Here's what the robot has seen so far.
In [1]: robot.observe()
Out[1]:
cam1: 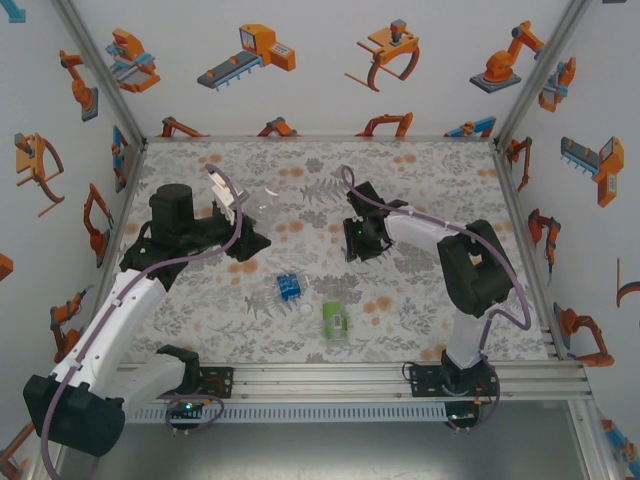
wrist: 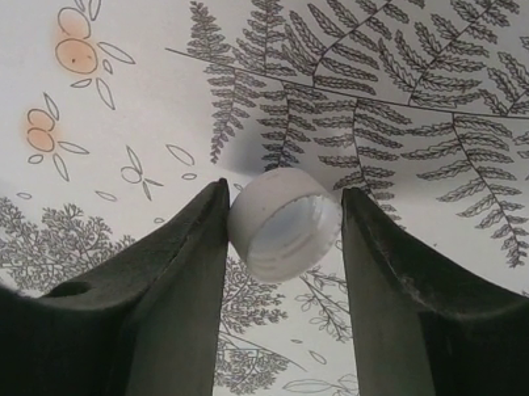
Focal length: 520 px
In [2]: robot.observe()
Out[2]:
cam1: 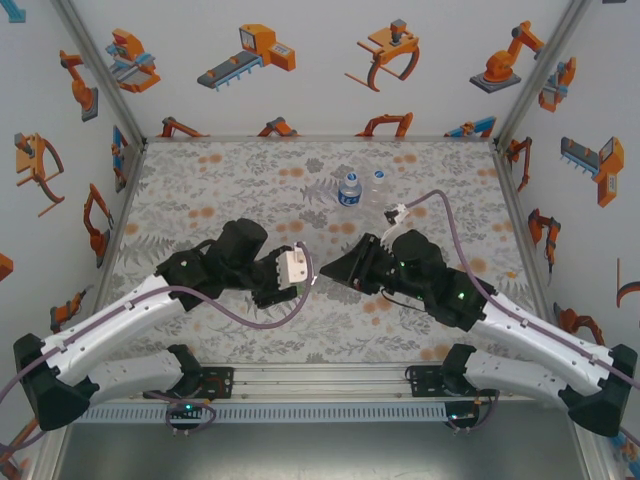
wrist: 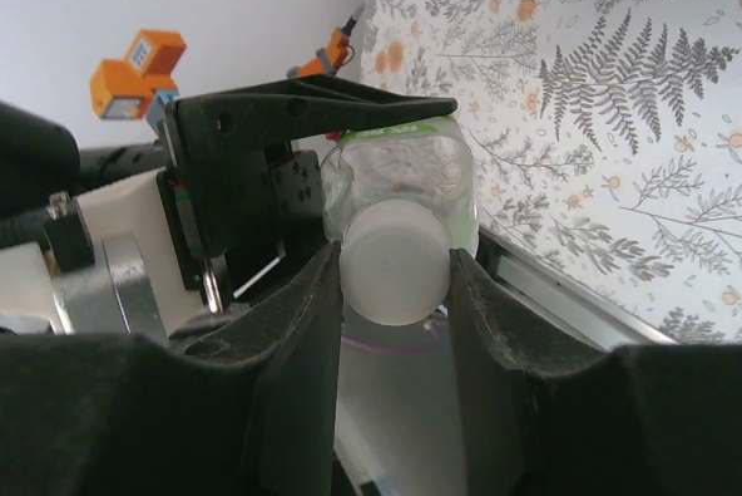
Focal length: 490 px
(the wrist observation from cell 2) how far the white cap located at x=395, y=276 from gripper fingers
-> 14 millimetres
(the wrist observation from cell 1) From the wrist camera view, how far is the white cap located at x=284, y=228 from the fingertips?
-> 16 millimetres
